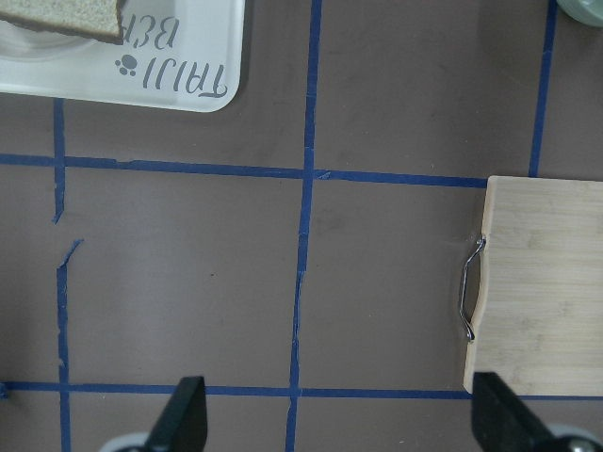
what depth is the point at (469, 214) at 0.462 m
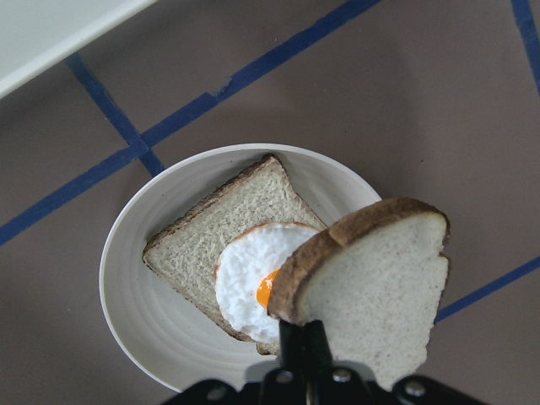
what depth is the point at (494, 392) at 0.356 m
